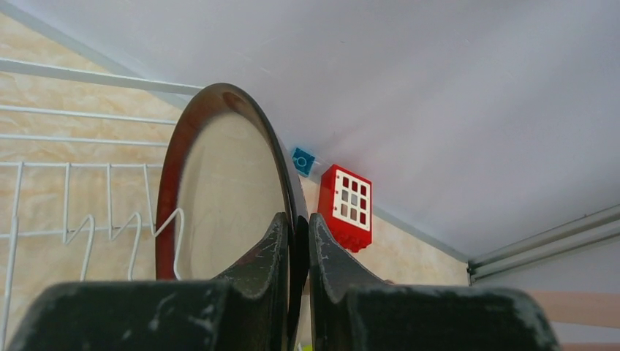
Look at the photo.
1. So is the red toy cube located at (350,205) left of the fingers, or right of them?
right
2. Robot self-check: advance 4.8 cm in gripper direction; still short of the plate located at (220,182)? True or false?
true
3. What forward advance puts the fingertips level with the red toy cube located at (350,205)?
about 15.1 cm
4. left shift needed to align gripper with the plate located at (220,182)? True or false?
true
